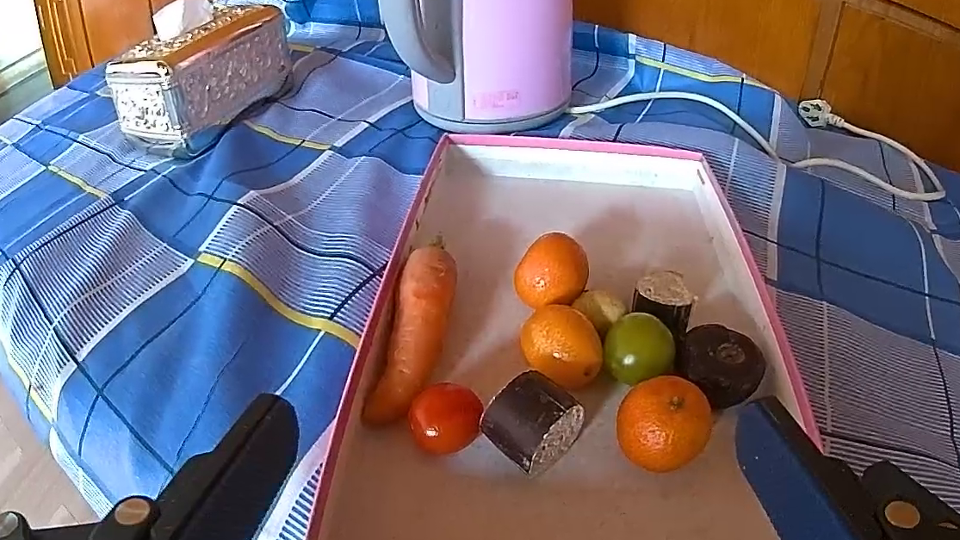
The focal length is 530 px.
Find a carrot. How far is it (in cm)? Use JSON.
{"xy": [426, 286], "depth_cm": 24.0}
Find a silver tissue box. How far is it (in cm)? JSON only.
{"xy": [177, 91], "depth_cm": 36.5}
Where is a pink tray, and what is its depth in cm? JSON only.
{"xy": [598, 538], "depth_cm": 17.4}
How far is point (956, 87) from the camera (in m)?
0.41
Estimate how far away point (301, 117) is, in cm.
45.5
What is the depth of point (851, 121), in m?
0.49
